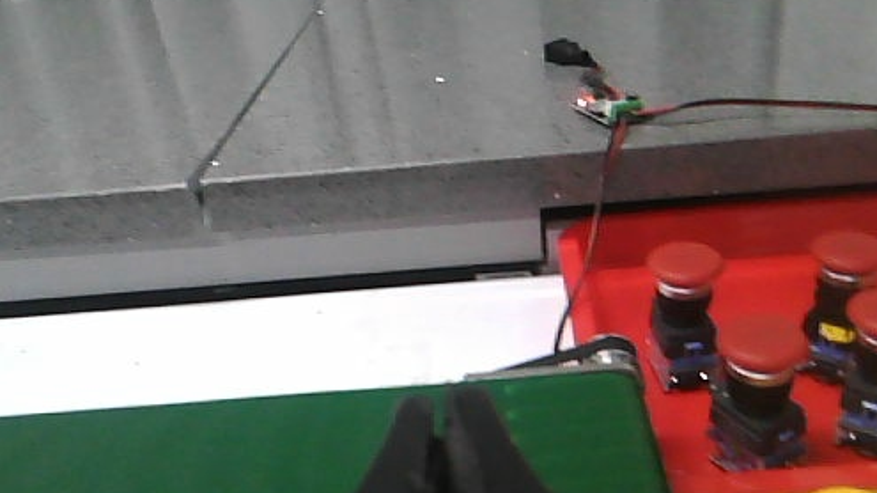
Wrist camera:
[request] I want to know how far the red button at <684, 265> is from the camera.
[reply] About 44.4 cm from the camera.
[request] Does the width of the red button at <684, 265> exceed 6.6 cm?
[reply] no
